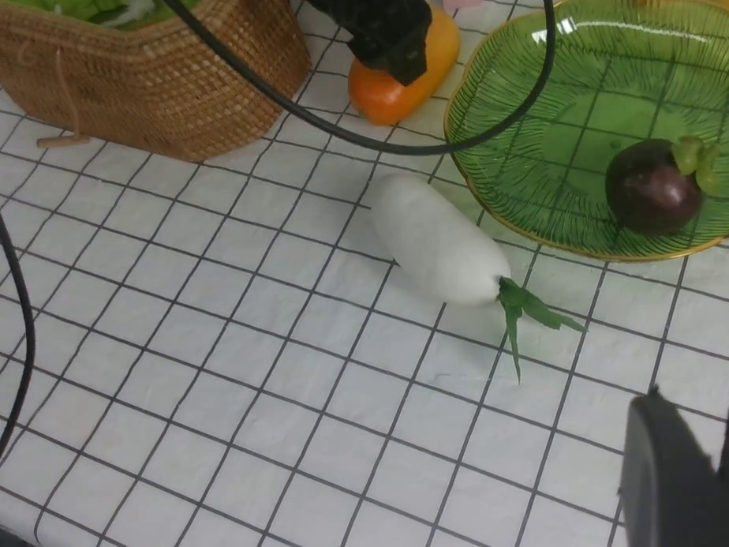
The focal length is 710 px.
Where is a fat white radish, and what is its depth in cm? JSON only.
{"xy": [439, 243], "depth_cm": 45.7}
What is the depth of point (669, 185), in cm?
44.9
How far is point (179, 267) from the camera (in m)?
0.54
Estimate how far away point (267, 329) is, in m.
0.50
